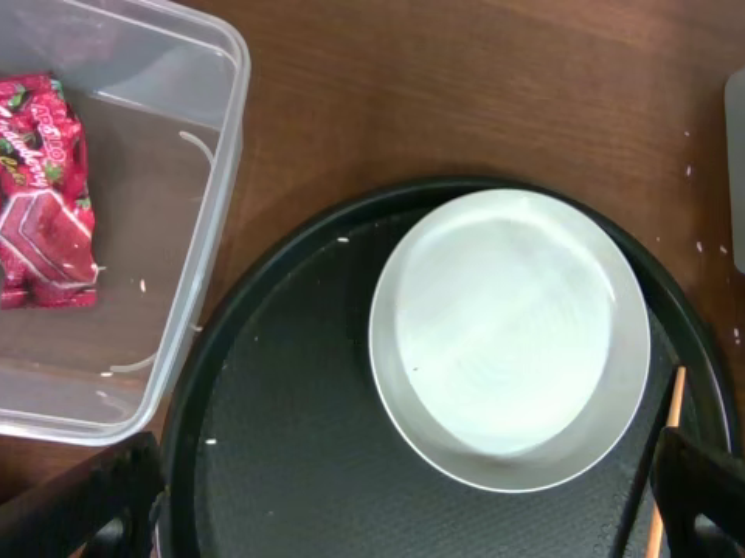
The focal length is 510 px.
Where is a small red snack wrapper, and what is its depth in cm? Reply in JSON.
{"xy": [19, 129], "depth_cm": 27.5}
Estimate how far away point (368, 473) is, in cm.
30.1
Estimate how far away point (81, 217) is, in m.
0.276
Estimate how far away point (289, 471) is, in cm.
29.2
